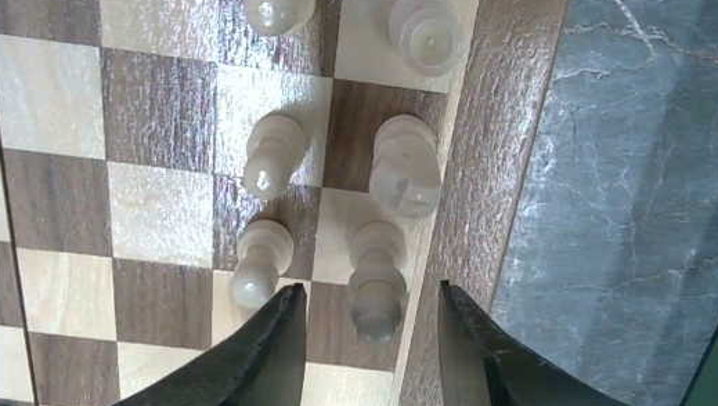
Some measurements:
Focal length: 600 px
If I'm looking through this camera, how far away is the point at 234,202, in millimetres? ~170 mm
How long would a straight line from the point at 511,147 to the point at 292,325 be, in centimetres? ~7.9 cm
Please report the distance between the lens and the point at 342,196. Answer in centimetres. ~16.9 cm
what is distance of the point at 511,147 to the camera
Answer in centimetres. ~16.1 cm
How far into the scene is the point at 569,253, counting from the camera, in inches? ~7.9 in
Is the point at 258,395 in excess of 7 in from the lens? no
